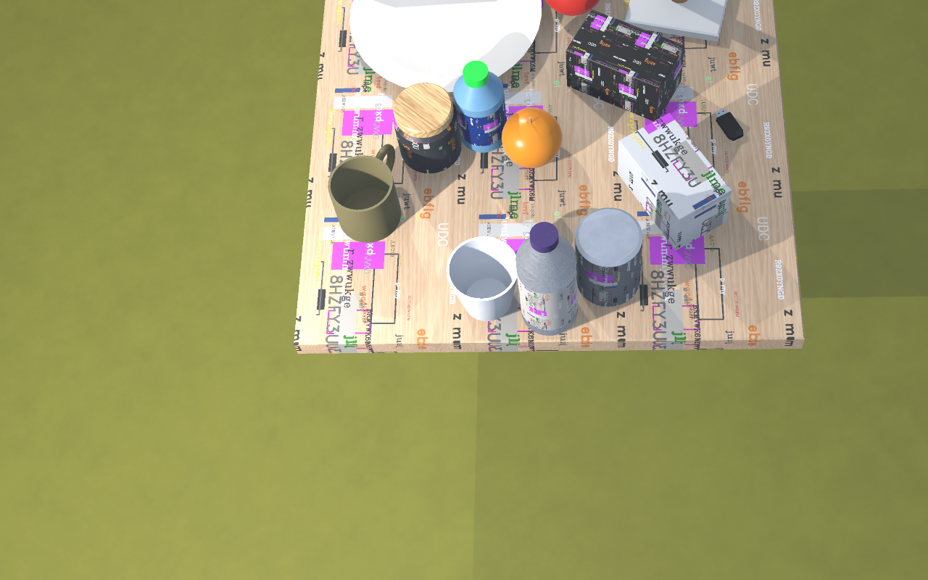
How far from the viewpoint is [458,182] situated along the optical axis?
65.05 inches

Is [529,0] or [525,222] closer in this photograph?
[525,222]

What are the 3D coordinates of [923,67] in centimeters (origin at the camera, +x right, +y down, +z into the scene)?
(86.1, -41.7, 253.0)

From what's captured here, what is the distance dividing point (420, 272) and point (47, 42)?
147.1 cm

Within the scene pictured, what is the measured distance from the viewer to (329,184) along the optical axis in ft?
5.180

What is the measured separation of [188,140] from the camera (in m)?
2.604

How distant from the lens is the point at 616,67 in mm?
1615

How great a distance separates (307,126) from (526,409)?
2.369 feet

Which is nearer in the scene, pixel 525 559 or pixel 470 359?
pixel 525 559

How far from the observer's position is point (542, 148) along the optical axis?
1.601 m

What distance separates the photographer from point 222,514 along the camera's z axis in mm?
2263

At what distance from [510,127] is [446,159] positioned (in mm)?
89

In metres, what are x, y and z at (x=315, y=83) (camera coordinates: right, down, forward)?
(-0.290, -0.405, 2.637)

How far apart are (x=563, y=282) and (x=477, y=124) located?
0.271 metres

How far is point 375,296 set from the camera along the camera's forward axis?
159.3 centimetres

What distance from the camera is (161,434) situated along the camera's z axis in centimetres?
233.7

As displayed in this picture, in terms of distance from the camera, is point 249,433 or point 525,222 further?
point 249,433
